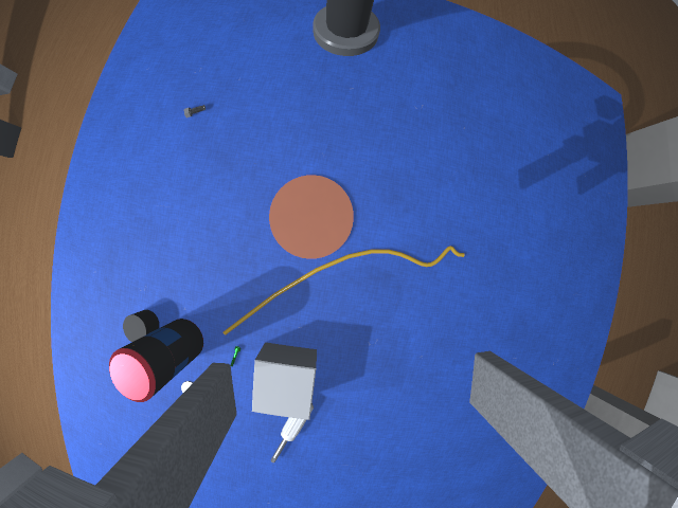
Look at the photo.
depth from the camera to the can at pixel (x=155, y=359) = 23.3 centimetres.
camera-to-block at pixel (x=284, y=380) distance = 29.4 centimetres.
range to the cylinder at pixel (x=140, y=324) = 31.1 centimetres.
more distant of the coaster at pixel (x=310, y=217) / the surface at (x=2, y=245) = The surface at (x=2, y=245).
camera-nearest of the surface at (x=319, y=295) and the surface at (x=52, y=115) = The surface at (x=319, y=295).
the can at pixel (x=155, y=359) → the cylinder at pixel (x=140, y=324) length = 10.7 centimetres.
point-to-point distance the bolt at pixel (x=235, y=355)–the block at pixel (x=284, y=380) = 8.7 centimetres.
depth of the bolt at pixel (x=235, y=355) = 34.8 centimetres.
